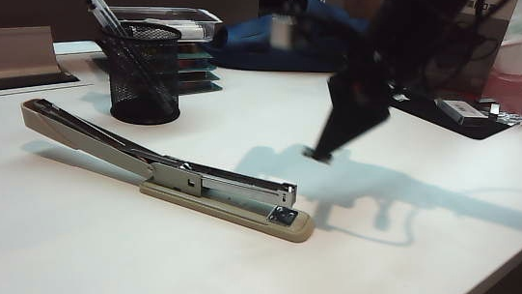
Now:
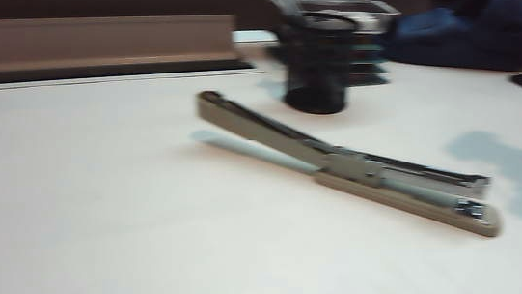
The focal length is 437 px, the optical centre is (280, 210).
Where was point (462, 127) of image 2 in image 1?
[288, 126]
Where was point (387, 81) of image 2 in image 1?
[218, 88]
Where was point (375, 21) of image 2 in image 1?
[200, 30]
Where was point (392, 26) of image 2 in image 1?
[219, 34]
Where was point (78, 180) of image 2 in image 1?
out of view
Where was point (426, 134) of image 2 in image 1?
[256, 136]
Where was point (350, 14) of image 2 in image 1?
[176, 23]
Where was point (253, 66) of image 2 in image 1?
[79, 78]
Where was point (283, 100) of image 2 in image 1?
[111, 112]
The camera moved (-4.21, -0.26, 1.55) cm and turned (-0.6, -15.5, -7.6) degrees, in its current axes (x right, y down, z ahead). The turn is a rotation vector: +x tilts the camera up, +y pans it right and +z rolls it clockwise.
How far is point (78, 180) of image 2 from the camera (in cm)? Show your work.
Match in image 1: out of view, so can't triangulate
Depth by eye ≈ 38.2 cm
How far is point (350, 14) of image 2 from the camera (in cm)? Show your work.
Match in image 1: (176, 23)
Lens distortion: small
Without the rotation = (176, 23) rotated by (0.6, 15.5, 7.6) degrees = (321, 17)
Disparity in x = 321 − 350 = -29 px
Pixels from centre = 321 − 280 = 41 px
Depth = (focal length × move right − pixels from centre × move ahead) / disparity = (437 × (-4.21) − 41 × 1.55) / (-29) = (-1839.77 − 63.55) / (-29) = -1903.32 / (-29) = 65.6 cm
